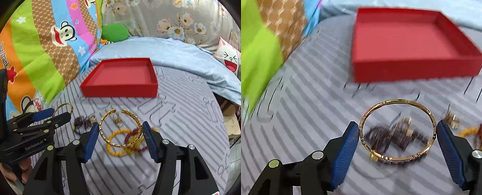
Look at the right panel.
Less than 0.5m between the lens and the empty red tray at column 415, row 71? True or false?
True
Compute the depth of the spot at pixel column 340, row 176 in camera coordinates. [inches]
3.3in
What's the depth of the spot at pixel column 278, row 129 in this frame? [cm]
22.0cm
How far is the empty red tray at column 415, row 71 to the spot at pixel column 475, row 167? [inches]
8.1in
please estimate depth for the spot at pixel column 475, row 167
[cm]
6.1cm
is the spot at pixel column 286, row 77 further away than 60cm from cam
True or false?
False
